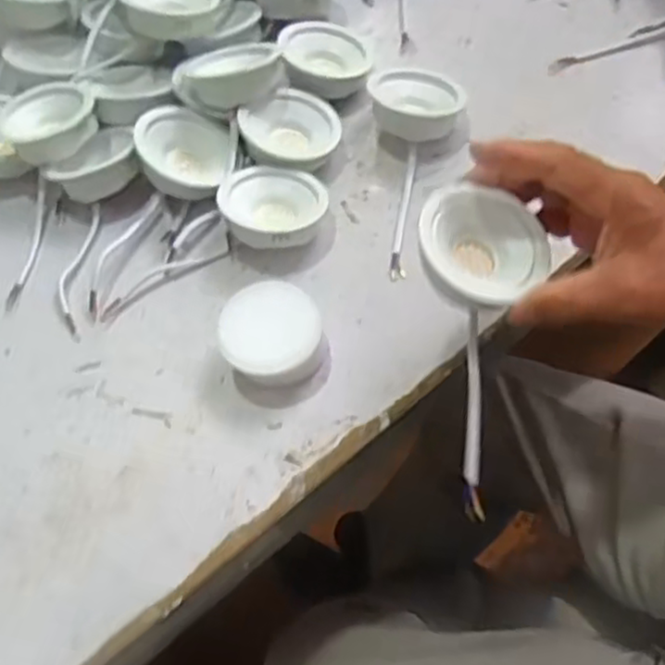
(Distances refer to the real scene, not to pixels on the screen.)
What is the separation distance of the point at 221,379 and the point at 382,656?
0.24 m

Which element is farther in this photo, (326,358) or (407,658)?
(407,658)

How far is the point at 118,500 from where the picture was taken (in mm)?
423

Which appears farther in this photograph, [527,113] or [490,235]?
[527,113]

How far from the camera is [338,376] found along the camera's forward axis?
0.45 metres

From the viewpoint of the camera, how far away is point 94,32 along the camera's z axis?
590mm

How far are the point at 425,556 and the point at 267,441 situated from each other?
1.275 feet

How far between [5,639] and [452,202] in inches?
13.48

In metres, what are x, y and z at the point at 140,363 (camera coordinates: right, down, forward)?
(-0.123, 0.022, 0.473)

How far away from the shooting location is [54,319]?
495mm

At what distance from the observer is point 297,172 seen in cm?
51.4

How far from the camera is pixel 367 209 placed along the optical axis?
1.686 feet

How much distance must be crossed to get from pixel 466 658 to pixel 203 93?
450 mm

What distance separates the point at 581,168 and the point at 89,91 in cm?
37.6

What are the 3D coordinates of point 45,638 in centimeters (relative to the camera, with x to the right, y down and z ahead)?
(-15.8, 17.0, 38.8)

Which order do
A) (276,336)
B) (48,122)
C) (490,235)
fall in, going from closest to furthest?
(490,235) → (276,336) → (48,122)

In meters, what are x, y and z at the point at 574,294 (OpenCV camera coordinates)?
(0.119, -0.018, 0.338)

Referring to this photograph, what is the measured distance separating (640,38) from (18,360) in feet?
1.71

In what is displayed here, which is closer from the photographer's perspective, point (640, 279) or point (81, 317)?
point (640, 279)

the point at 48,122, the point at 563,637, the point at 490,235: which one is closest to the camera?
the point at 490,235

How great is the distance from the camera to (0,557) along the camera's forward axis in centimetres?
41.6

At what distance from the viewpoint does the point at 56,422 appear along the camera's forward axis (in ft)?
1.51

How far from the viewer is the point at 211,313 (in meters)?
0.49
